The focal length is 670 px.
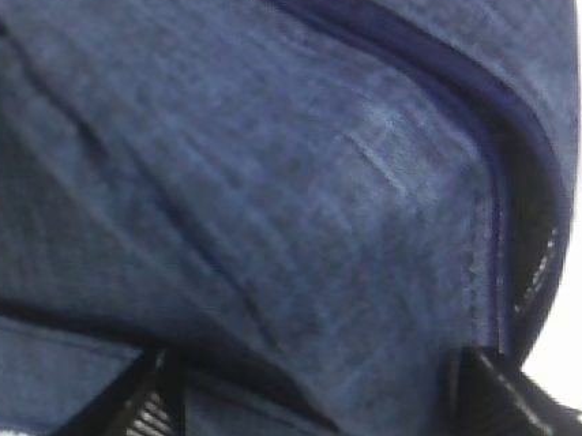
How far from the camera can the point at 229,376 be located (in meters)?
0.110

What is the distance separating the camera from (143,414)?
0.312 feet

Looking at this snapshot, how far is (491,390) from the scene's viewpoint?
100mm

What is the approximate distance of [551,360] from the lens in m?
0.253

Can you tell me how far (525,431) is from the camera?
8.8 centimetres

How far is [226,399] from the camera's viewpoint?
0.113m

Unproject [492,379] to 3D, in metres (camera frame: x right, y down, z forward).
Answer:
(0.031, 0.025, 0.101)

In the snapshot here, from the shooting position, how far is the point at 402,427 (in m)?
0.107

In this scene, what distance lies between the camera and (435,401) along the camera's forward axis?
0.113 meters

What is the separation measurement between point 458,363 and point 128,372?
0.055m

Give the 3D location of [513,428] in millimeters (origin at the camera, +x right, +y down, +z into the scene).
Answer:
(30, 29, 91)

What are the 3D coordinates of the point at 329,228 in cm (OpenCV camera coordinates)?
(0.5, 0.1, 8.6)

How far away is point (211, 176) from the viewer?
3.31 inches
